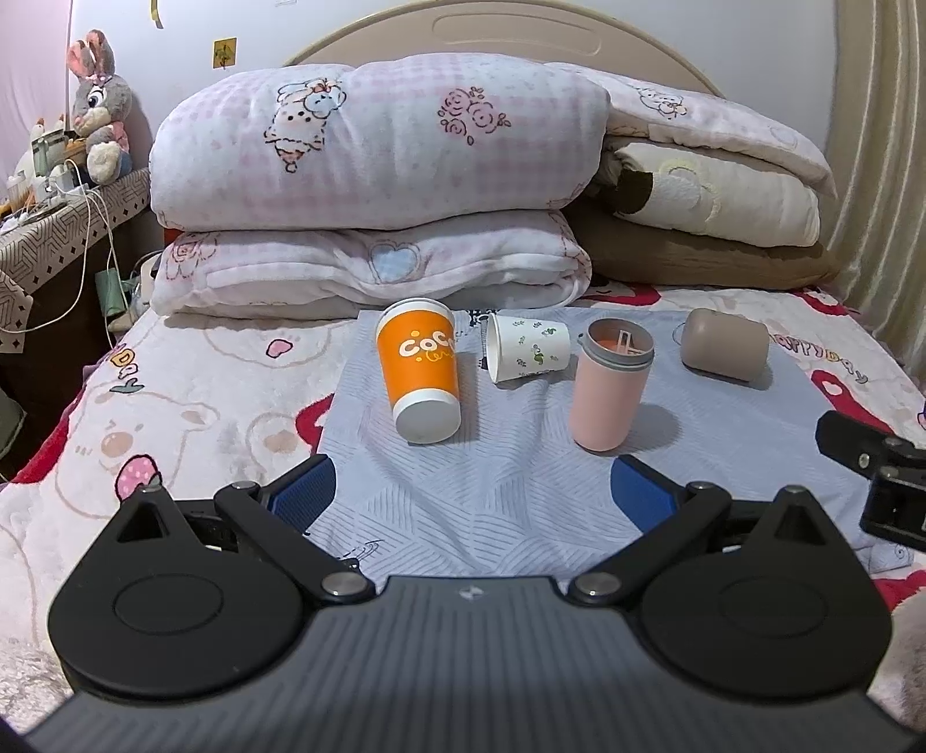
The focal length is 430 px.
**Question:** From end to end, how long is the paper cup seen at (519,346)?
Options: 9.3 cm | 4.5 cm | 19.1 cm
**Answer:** 9.3 cm

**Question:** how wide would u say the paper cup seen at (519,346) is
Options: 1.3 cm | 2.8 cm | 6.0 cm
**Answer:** 6.0 cm

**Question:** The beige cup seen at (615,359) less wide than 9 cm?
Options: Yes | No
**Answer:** Yes

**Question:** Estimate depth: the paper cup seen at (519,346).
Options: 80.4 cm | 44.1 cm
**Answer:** 44.1 cm

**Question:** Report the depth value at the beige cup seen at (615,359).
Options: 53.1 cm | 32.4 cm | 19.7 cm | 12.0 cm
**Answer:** 32.4 cm

